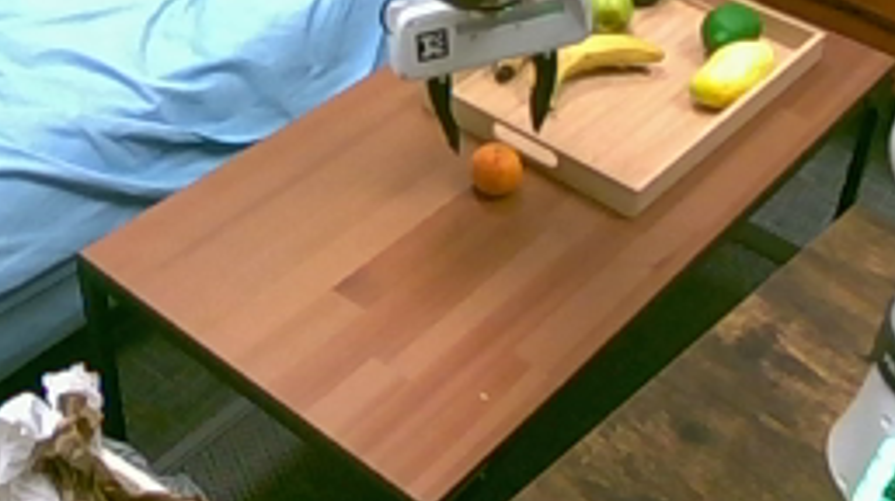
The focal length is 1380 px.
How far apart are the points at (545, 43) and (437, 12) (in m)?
0.120
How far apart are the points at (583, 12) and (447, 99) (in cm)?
15.6
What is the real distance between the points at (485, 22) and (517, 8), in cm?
3.3
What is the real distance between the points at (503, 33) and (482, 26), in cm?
2.2
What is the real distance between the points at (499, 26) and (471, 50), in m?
0.035
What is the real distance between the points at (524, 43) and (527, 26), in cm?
1.8
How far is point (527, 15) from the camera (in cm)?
132.6
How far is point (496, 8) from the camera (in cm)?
129.7
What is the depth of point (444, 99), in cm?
135.3
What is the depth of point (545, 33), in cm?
133.7
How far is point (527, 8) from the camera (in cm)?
132.2
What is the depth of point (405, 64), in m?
1.315
